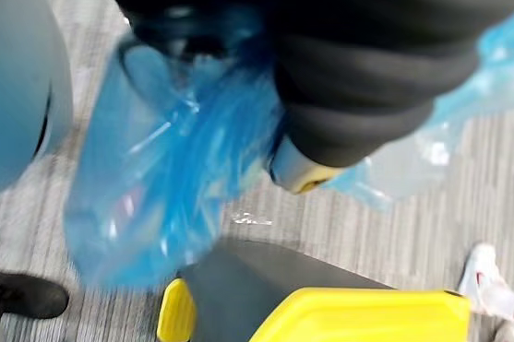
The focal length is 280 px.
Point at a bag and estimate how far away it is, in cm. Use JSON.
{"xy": [163, 180], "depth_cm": 9.8}
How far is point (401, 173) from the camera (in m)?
0.13
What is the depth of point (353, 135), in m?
0.07
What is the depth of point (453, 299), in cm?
34.1
